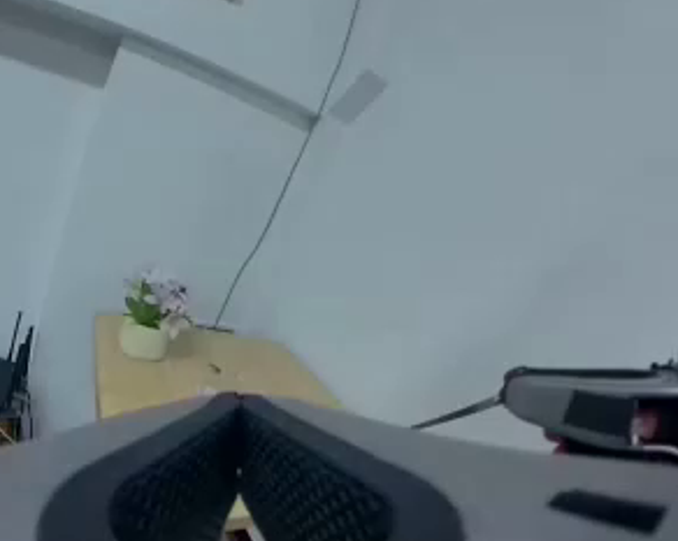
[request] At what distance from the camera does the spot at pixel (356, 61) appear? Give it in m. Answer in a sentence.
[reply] Along the camera's viewing axis, the spot at pixel (356, 61) is 1.03 m out.
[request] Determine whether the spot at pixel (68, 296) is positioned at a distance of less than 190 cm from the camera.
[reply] yes
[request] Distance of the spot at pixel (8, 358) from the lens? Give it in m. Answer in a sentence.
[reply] The spot at pixel (8, 358) is at a depth of 0.82 m.
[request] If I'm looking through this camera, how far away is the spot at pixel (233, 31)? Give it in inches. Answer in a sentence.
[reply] The camera is separated from the spot at pixel (233, 31) by 33 in.
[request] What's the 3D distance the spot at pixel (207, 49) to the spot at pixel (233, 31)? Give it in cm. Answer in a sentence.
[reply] Measured in 3D, the distance from the spot at pixel (207, 49) to the spot at pixel (233, 31) is 10 cm.
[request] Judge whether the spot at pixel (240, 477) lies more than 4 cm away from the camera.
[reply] yes
